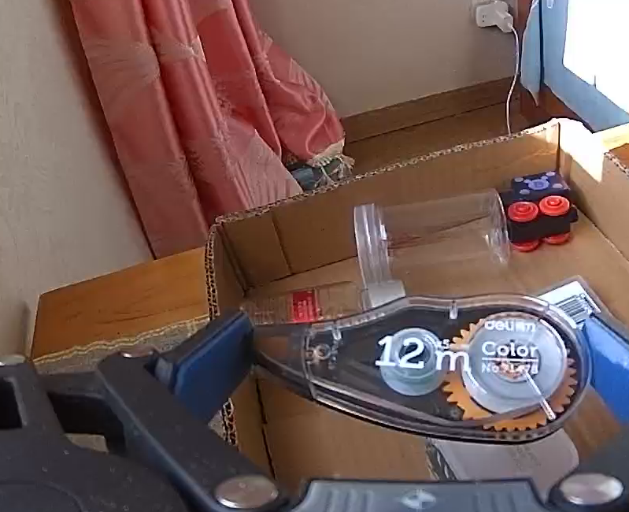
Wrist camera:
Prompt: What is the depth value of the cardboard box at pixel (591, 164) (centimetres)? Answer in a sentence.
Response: The picture puts the cardboard box at pixel (591, 164) at a depth of 35.4 centimetres.

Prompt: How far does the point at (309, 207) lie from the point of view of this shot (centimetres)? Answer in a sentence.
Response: In this image, the depth of the point at (309, 207) is roughly 37.3 centimetres.

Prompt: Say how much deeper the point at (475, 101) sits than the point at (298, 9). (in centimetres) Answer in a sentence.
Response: In this image, the point at (475, 101) is behind the point at (298, 9) by roughly 21.8 centimetres.

